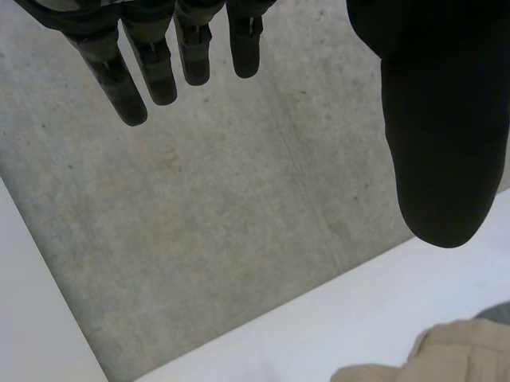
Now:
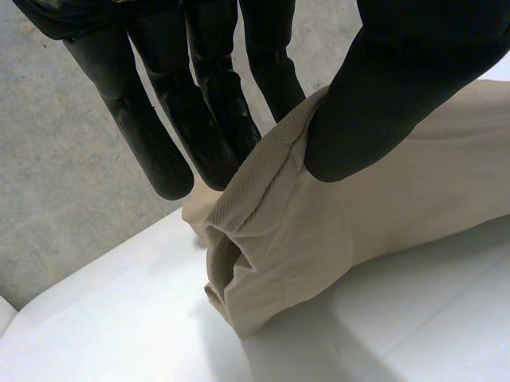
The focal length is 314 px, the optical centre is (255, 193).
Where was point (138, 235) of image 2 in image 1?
[227, 336]
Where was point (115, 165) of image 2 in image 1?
[217, 269]
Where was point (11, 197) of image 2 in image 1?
[130, 290]
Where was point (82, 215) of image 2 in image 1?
[182, 311]
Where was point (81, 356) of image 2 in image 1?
out of view
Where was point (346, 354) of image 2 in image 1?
out of view
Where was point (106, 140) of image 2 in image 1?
[213, 247]
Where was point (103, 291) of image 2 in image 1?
out of view
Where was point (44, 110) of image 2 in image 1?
[169, 219]
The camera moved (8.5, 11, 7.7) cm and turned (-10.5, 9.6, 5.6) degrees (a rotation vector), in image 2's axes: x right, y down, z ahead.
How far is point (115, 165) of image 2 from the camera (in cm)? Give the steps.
In image 1: (217, 269)
Lens distortion: small
Corrected for the turn = (217, 269) rotated by (10.5, -9.6, -5.6) degrees = (169, 217)
Shift in x = 169 − 115 = 54 px
Pixels from centre = 169 − 255 = -86 px
Depth = (focal length × move right − pixels from centre × move ahead) ÷ shift = (314 × 8.5 − (-86) × 7.7) ÷ 54 = (2669 − (-662.2)) ÷ 54 = 3331.2 ÷ 54 = 61.7 cm
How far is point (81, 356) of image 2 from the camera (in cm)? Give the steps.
In image 1: out of view, so can't triangulate
Estimated depth ≈ 34.5 cm
